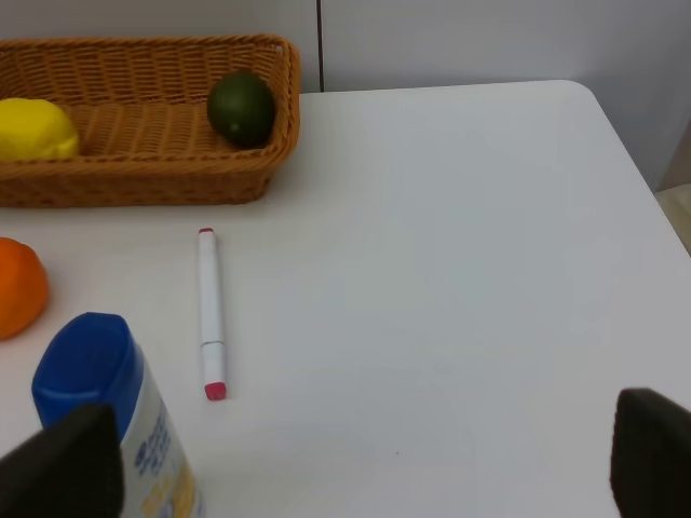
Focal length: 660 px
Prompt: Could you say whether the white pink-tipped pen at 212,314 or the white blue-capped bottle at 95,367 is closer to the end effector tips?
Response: the white blue-capped bottle

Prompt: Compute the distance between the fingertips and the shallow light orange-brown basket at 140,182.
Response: roughly 43.1 cm

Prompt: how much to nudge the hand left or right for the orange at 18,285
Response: 20.8 cm to the left

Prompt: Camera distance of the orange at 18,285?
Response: roughly 43.3 cm

